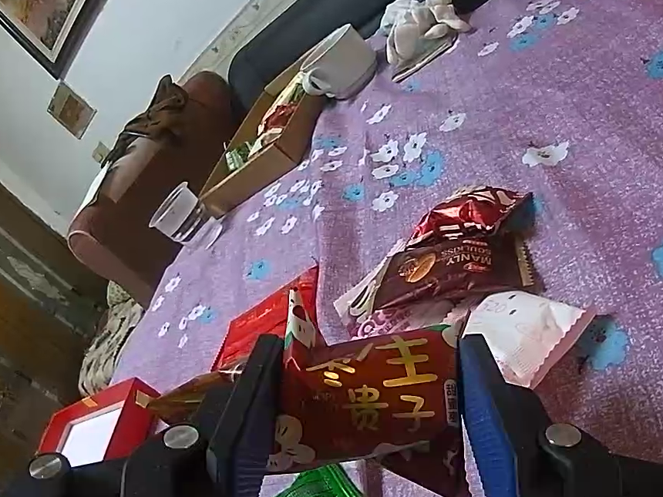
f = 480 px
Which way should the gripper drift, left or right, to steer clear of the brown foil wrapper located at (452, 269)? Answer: left
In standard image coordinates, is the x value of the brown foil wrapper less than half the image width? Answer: no
